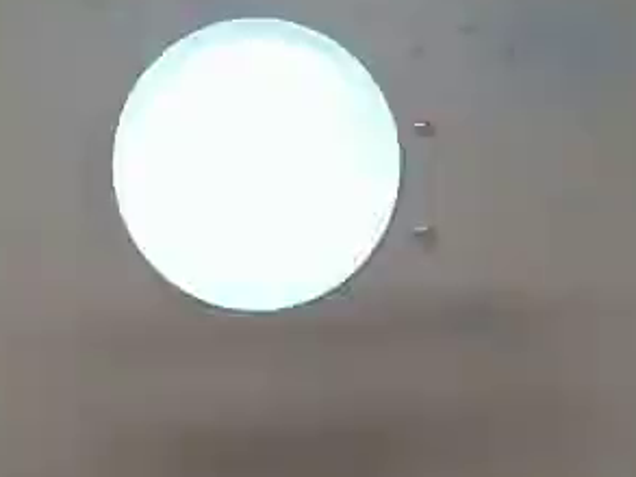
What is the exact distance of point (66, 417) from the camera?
1.892 ft

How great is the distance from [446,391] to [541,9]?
10.14 inches

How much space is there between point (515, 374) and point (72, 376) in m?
0.311

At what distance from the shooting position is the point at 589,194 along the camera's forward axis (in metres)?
0.584

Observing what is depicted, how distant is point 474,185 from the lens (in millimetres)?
579

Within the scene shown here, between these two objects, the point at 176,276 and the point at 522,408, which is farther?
the point at 522,408

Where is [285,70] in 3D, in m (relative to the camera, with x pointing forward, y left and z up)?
(0.555, 0.022, 0.105)

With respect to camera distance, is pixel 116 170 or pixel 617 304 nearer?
pixel 116 170

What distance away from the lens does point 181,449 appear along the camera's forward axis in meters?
0.584

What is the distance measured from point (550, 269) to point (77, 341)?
329mm

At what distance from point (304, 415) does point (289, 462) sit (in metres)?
0.038

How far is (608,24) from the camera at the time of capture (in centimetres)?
57.4

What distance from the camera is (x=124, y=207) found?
54.3 centimetres

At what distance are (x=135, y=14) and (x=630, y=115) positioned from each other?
0.328 meters

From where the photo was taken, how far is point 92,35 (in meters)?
0.554

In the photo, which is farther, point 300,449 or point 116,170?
point 300,449

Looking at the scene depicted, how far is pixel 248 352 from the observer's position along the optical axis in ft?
1.903

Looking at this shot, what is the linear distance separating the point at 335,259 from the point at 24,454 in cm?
26.3

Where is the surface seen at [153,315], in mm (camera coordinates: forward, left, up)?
(574, 114, -54)

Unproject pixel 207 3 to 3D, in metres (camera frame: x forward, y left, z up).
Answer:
(0.557, 0.072, 0.148)

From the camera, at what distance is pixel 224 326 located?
0.577 meters
